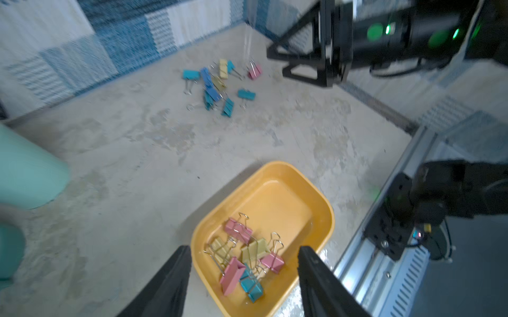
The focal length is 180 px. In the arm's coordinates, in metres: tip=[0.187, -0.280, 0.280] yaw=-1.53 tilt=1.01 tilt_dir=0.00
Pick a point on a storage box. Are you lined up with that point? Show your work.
Storage box: at (277, 197)
Spot straight below the gripper: (235, 262)
Offset right in the picture ≈ 0.089 m
Offset up in the picture ≈ 0.114 m
Picture right, in the arm's axes = (cos(yaw), sin(yaw)) = (cos(-1.53), sin(-1.53)) = (0.041, -0.999)
Picture up, in the arm's axes = (-sin(yaw), cos(yaw)) = (0.999, 0.041)
Move = offset right * picture right + offset up * picture up = 0.089 * (0.041, -0.999) + 0.114 * (0.999, 0.041) = (0.118, -0.084) m
Goal = tip + move = (0.187, -0.280) + (0.118, -0.084) = (0.305, -0.364) m
Length of the move = sqrt(0.118^2 + (-0.084)^2) = 0.145 m
Lined up (within 0.02 m)? 0.145 >= 0.02, so no
